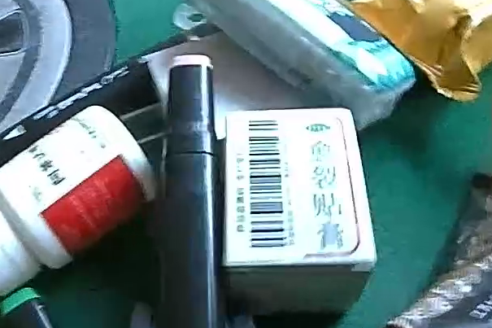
- 3.2 in: is the barcode box @ <299, 230> wider than that?
= no
- What depth would a depth sensor at the camera report for the barcode box @ <299, 230> (inches)? Leave out the unit.
= 4
- How far into the scene is the white bottle @ <82, 179>, counting from the camera (inches)? Leave out the unit.
= 5
- How long is it, the barcode box @ <299, 230> (inches)? Leave out the unit.
= 2
